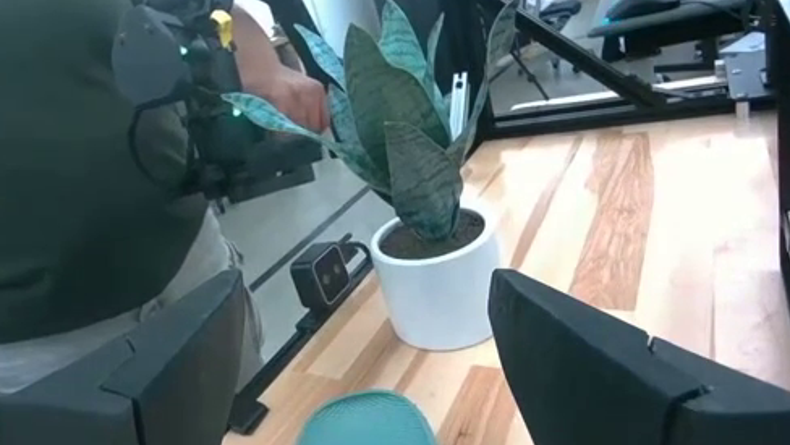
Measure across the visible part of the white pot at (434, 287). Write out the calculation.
Physical span ≈ 7.8 cm
Opposite edges: (382, 292), (490, 272)
Span in the image = sqrt((490 - 382)^2 + (292 - 272)^2) = 110 px
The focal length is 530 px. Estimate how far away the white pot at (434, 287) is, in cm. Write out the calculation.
Depth = focal length * physical span / span in the image = 530 * 7.8 / 110 = 37.6 cm
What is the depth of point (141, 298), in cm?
52.1
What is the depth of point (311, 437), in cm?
29.9
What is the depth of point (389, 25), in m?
0.408
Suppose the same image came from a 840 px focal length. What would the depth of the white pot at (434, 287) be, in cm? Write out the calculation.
Depth = focal length * physical span / span in the image = 840 * 7.8 / 110 = 59.6 cm
